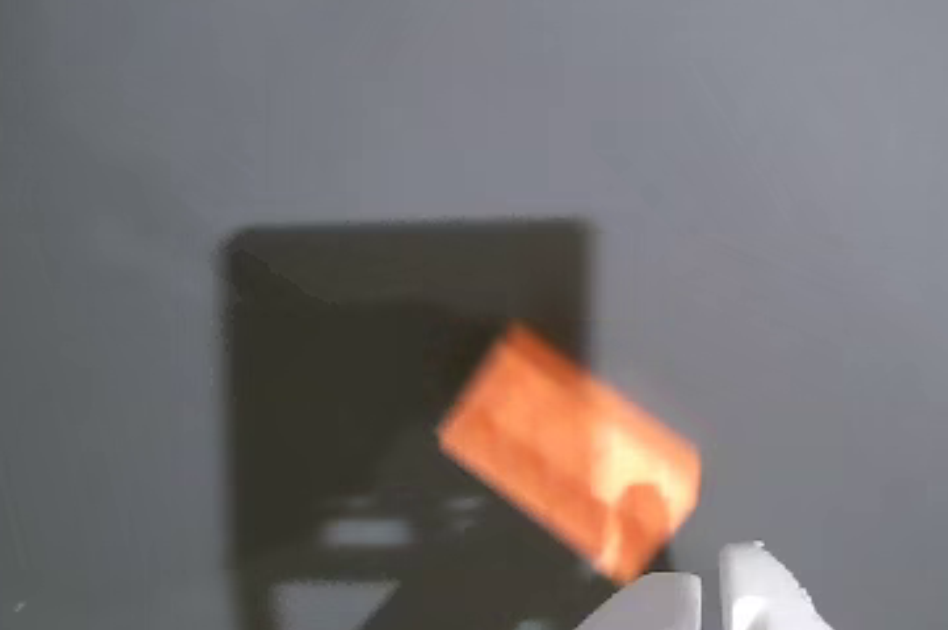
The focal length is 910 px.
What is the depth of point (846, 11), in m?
0.12
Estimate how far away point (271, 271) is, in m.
0.14
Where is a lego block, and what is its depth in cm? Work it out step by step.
Location: (573, 452)
Edge pixels: (470, 380), (676, 530)
Size in pixels = sqrt((676 - 470)^2 + (530 - 380)^2) = 255 px
Actual size ≈ 3.7 cm
Distance = focal length * actual size / size in pixels = 910 * 3.7 / 255 = 13.2 cm
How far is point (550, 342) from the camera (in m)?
0.13
